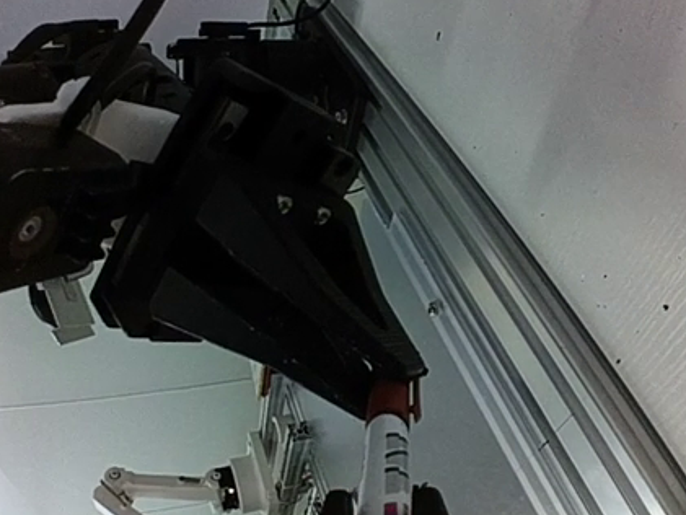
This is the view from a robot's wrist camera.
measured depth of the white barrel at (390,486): 0.103 meters.
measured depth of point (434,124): 0.381 meters.
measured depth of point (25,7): 0.534 meters.
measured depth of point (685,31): 0.181 meters.
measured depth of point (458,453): 0.378 meters.
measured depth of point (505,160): 0.309 meters.
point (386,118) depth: 0.431 meters.
